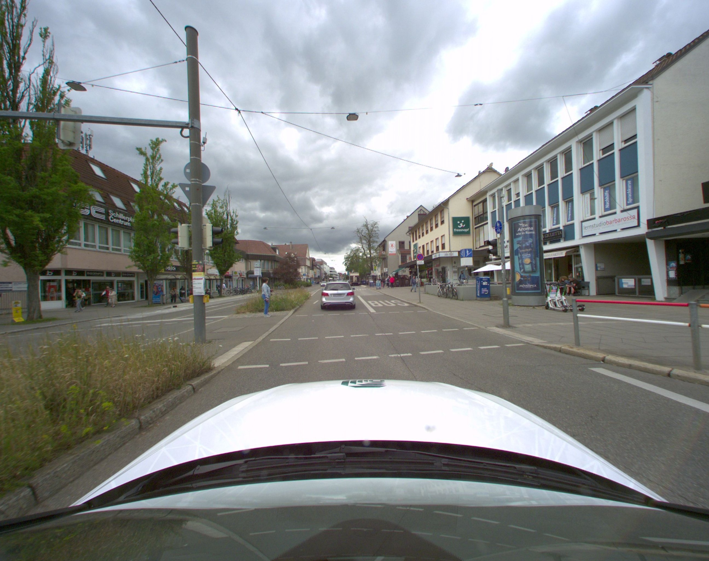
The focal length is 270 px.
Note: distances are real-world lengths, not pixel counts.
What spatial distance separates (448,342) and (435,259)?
2478 cm

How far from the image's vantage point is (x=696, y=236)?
11965 mm

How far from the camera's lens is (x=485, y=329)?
776 cm

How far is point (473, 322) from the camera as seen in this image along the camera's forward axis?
29.3ft

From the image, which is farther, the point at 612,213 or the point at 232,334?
the point at 612,213

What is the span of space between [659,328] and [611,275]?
11.5m

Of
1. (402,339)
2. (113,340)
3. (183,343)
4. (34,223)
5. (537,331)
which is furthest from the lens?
(34,223)

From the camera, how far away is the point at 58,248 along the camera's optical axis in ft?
48.7

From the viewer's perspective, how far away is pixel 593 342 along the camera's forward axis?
18.4ft

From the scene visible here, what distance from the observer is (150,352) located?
3.36 metres

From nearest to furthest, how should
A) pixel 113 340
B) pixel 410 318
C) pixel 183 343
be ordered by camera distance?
pixel 113 340
pixel 183 343
pixel 410 318

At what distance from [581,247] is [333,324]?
54.8 feet

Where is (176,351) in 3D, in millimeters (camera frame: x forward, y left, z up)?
(3540, 2437, -950)

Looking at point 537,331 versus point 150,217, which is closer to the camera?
point 537,331

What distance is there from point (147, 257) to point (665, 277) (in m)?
32.6

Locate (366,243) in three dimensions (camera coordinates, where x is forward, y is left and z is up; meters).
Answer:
(60.88, -1.61, 8.05)

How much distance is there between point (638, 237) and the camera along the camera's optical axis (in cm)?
1447

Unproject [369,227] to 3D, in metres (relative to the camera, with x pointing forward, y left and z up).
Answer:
(59.34, -2.27, 11.39)

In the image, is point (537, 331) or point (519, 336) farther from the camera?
point (537, 331)

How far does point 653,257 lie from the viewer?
12594mm

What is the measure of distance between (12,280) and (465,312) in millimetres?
31519

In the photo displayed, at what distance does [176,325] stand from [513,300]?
15.3 meters

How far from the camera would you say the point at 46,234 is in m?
14.3
